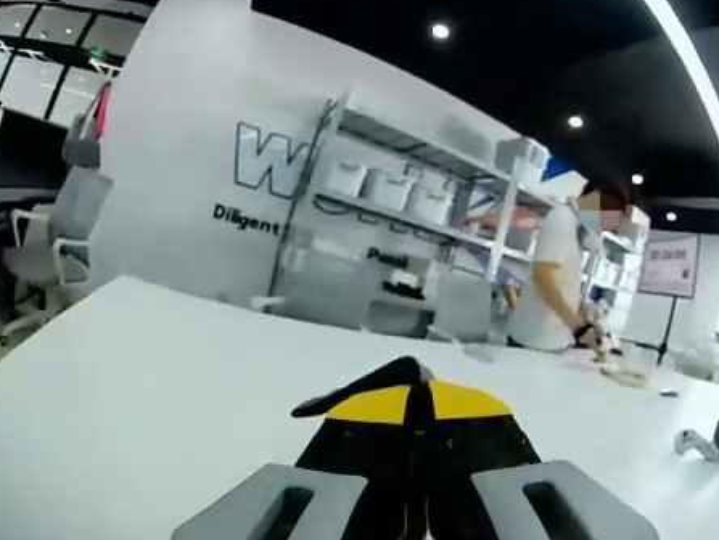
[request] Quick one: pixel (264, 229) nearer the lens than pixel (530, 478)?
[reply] Nope
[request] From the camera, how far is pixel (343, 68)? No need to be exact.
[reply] 2.5 m
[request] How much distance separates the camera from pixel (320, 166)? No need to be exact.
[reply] 1.9 m
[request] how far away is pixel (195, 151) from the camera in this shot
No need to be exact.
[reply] 2.2 m
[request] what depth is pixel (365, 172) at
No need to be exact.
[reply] 2.2 m
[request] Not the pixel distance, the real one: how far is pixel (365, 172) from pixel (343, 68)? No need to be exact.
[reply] 1.1 m
